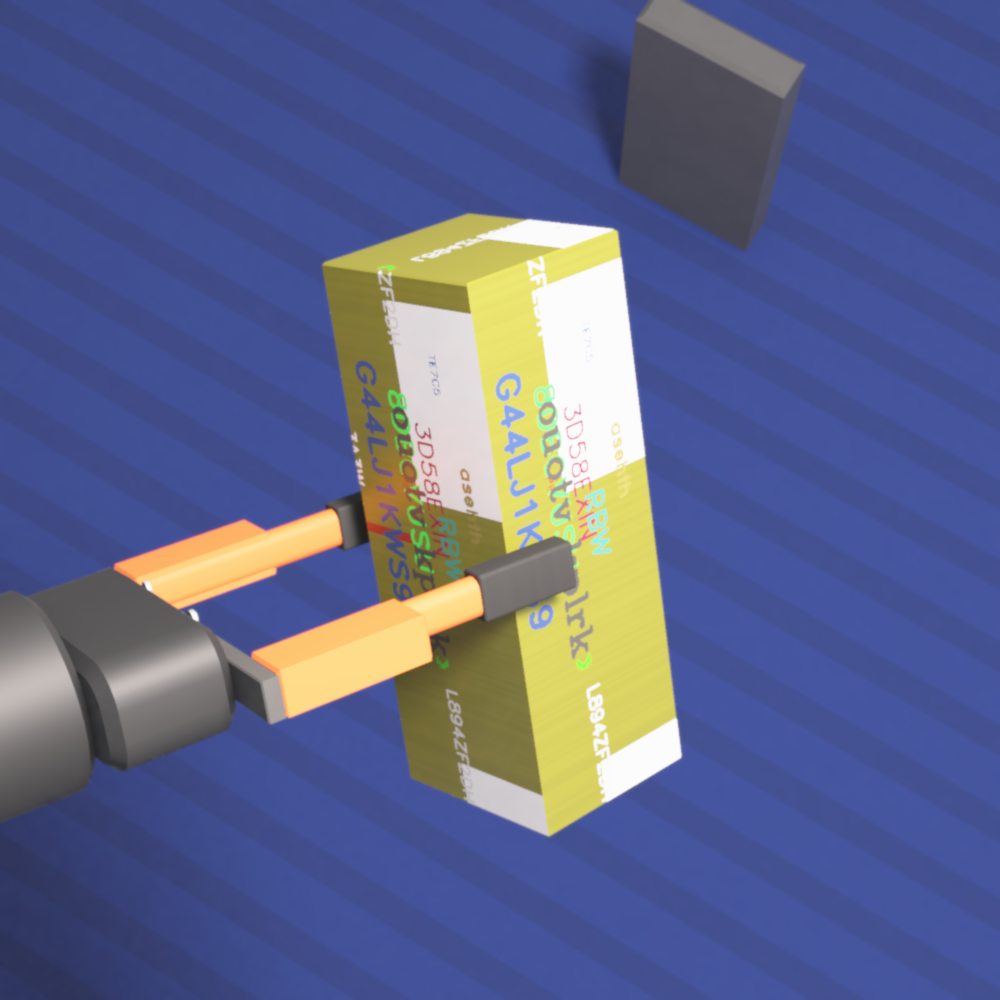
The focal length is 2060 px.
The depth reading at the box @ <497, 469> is 641 millimeters.
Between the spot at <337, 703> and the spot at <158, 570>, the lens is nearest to the spot at <158, 570>.
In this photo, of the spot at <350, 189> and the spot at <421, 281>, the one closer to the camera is the spot at <421, 281>.
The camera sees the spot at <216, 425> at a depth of 1692 millimeters.
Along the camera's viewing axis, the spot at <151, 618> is 613 millimeters out.
